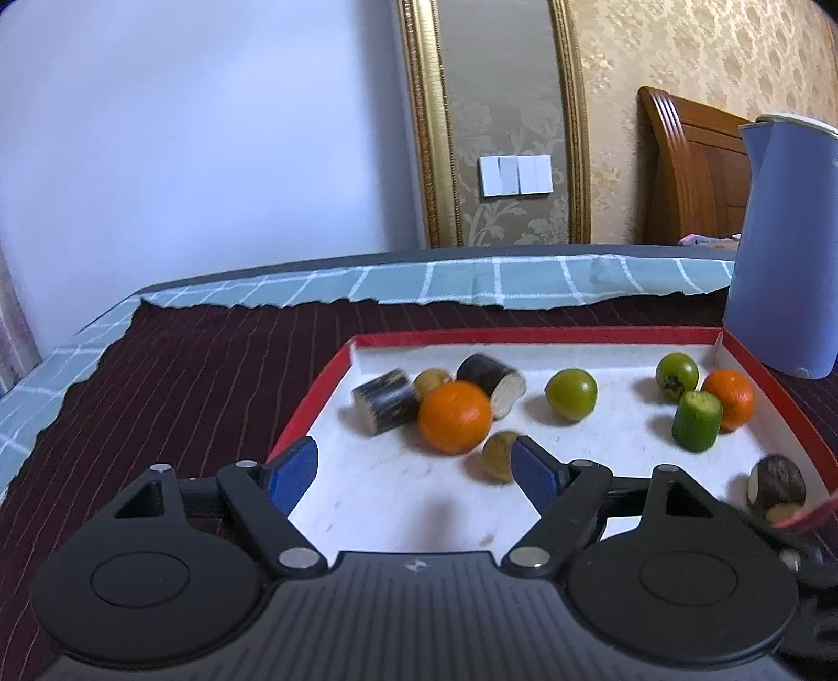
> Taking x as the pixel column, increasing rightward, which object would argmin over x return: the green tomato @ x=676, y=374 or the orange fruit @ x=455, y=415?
the orange fruit
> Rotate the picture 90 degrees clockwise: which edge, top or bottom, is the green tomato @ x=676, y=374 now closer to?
bottom
